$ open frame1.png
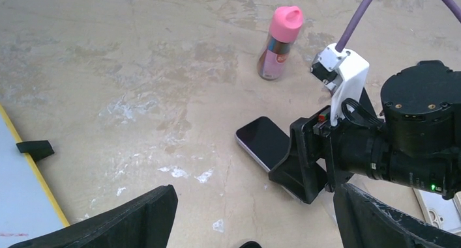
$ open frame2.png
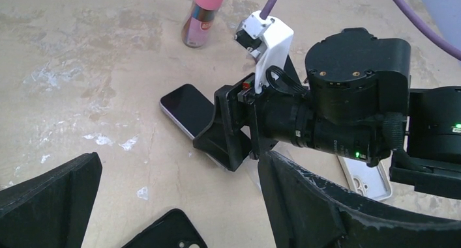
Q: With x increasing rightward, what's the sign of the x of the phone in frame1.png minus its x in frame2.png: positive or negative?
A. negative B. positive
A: B.
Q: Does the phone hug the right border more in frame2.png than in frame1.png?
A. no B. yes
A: A.
